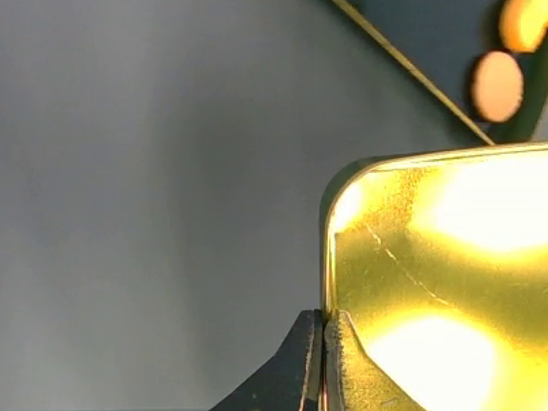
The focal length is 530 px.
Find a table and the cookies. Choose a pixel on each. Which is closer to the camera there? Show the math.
Table: pixel (84, 132), depth ≈ 21.8 cm
Cookies: pixel (498, 83), depth ≈ 33.6 cm
Compare the depths: 21.8 < 33.6
Answer: table
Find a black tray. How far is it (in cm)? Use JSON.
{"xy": [450, 10], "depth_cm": 31.6}
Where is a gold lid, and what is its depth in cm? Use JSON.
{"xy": [505, 270], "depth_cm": 16.4}
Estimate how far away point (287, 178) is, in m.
0.28
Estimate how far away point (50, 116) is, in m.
0.21
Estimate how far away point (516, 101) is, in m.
0.35
